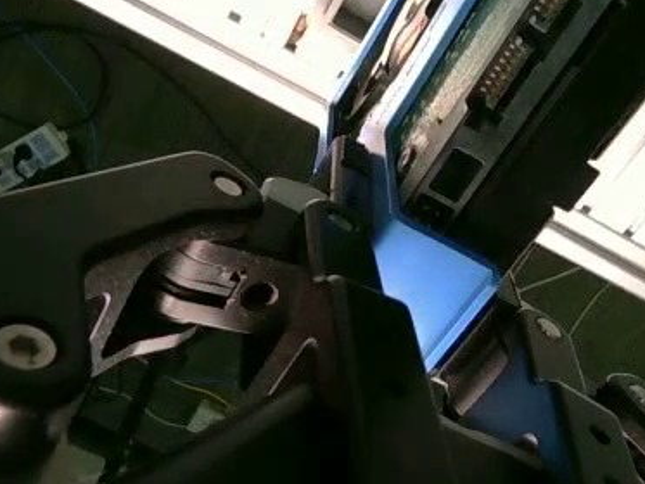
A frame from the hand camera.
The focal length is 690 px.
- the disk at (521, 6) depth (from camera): 121 mm
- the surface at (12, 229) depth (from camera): 82 mm
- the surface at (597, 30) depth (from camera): 110 mm
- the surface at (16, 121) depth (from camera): 1380 mm
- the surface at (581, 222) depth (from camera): 491 mm
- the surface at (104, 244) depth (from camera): 88 mm
